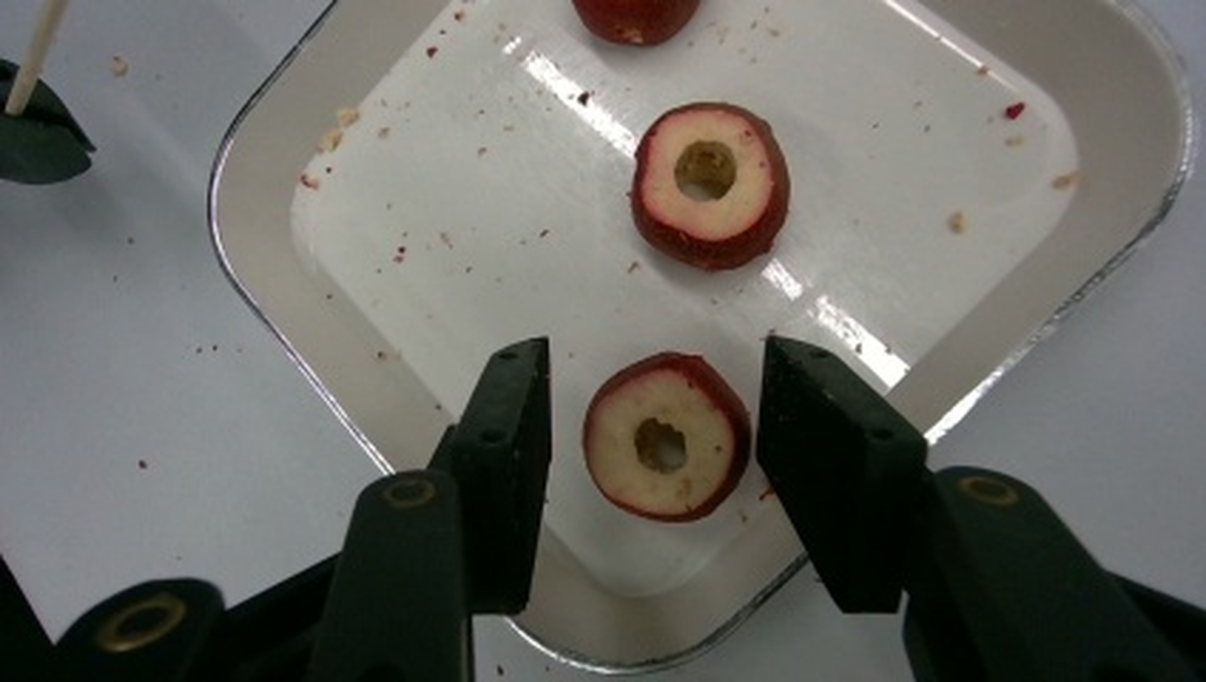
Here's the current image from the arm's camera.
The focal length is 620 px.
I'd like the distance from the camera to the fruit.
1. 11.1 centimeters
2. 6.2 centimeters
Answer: 1
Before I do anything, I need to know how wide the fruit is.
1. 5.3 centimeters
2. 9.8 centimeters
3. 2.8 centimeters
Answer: 3
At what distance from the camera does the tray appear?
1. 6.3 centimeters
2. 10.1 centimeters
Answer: 2
